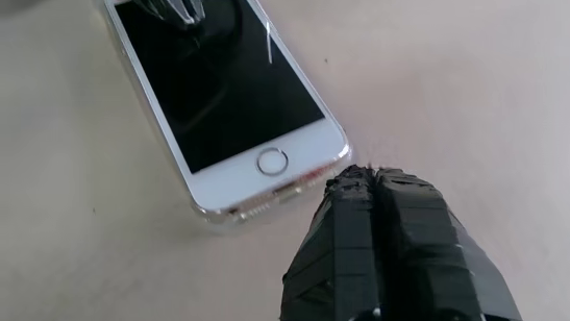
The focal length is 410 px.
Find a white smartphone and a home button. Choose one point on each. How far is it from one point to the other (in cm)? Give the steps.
White smartphone: at (251, 136), depth ~ 14.7 cm
Home button: at (272, 162), depth ~ 14.3 cm
Offset across the image ~ 1.2 cm
Depth offset = 14.7 - 14.3 = 0.4 cm
Straight-line distance = sqrt(offset across the image**2 + depth offset**2) = sqrt(1.2**2 + 0.4**2) = 1.3 cm
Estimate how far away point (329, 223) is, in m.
0.072
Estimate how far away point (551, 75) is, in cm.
17.5
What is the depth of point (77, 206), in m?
0.133
